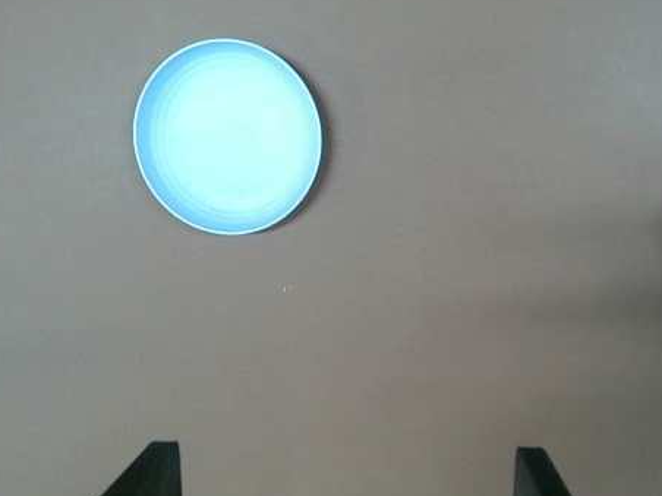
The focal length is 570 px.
### Depth reading at the spot at 387,2?
a: 1188 mm b: 579 mm
b

### What is the depth value of the blue plate at pixel 227,135?
a: 919 mm b: 620 mm
b

### Length of the straight line joining the blue plate at pixel 227,135 and the spot at 191,485?
a: 104 mm b: 51 mm c: 209 mm d: 422 mm
d

### How far back from the lens is the spot at 47,87?
a: 1054 mm b: 646 mm
b

### Work out how far the spot at 577,259 is from the spot at 47,87.
a: 383 mm b: 603 mm c: 243 mm d: 154 mm
b

### Tell me the distance from the viewpoint to the spot at 577,259.
a: 590 mm b: 269 mm
a

